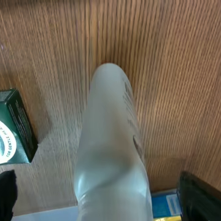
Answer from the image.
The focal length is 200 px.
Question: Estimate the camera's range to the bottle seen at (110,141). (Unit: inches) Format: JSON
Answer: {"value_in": 3}

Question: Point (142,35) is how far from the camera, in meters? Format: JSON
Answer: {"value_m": 0.14}

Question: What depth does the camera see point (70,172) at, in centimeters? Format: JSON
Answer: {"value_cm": 21}

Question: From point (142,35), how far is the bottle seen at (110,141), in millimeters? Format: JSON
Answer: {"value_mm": 95}

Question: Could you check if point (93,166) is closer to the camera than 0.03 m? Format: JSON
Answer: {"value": false}

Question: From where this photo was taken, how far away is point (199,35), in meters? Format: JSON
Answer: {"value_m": 0.14}

